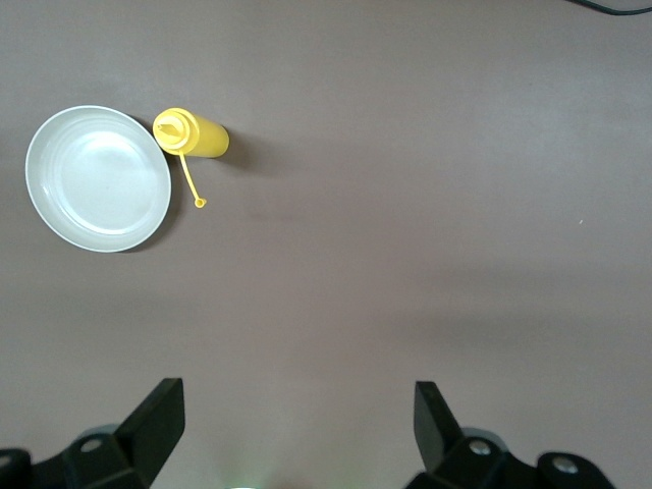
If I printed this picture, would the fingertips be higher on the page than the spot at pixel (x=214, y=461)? yes
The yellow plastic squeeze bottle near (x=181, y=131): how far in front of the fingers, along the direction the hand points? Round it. 0.26 m
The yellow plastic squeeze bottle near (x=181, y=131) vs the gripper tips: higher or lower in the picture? higher
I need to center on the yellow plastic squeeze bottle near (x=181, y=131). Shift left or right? left
